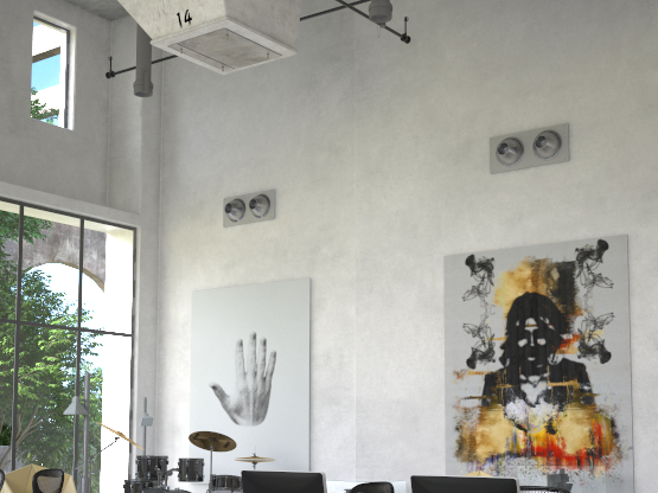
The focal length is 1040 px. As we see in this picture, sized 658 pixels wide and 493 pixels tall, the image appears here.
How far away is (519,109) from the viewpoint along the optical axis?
13113 millimetres

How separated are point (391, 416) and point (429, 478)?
23.9ft

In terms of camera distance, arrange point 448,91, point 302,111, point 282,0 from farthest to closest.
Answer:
1. point 302,111
2. point 448,91
3. point 282,0

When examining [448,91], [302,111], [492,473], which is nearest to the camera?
[492,473]

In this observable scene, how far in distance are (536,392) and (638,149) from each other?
9.88ft

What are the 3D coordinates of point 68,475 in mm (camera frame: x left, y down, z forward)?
(3499, 3073, 13624)

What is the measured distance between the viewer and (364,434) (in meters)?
13.7

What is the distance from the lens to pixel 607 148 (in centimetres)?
1236

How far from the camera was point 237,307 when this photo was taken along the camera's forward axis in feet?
52.0

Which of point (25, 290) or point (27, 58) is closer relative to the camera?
point (27, 58)

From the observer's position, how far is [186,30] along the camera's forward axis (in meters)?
11.2

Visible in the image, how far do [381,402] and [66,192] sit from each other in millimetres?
6449

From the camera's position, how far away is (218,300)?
52.8ft

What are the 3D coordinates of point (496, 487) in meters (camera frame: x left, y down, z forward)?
(-0.97, 1.40, 5.97)

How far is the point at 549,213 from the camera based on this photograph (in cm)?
1266

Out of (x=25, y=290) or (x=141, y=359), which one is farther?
(x=25, y=290)

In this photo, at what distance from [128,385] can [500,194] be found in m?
26.4

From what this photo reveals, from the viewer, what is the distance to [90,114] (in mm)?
17268

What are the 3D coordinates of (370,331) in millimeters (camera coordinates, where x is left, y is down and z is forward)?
(-550, 1135, 13873)

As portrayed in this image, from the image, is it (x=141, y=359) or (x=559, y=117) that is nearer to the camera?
(x=559, y=117)

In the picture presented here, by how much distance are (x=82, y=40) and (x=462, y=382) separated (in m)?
8.81

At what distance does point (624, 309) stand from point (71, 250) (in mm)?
35531

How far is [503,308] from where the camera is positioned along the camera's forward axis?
1278cm
